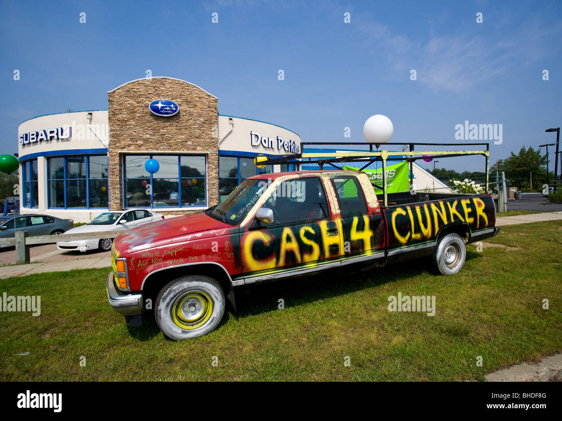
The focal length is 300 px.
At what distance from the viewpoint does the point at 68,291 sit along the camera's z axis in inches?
204

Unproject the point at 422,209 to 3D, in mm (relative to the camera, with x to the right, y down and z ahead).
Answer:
(2270, -11, 4753)

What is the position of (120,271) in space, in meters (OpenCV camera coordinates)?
(-1.74, 0.66, 3.21)

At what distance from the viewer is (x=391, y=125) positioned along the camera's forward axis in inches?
271

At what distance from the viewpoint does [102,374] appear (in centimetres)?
284

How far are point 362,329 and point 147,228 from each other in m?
3.00

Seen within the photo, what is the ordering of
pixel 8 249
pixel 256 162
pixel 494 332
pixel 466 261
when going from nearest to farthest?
pixel 494 332 → pixel 256 162 → pixel 466 261 → pixel 8 249

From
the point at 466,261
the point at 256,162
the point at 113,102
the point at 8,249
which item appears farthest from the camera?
the point at 113,102

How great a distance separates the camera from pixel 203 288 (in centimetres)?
344

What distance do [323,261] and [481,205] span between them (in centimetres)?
355

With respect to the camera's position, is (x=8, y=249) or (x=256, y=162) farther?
(x=8, y=249)

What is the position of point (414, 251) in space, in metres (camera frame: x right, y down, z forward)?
(2.14, 0.66, 4.71)

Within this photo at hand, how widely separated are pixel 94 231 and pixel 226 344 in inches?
359

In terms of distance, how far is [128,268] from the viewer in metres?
3.16

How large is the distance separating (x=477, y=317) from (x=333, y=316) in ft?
5.67

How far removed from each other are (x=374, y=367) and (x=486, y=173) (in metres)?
4.94

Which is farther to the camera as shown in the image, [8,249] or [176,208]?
[176,208]

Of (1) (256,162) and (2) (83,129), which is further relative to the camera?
(2) (83,129)

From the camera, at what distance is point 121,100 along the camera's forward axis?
53.0 feet

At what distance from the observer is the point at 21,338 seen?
3.57 meters

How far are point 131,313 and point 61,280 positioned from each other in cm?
391

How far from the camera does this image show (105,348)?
329 cm

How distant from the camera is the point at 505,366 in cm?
271
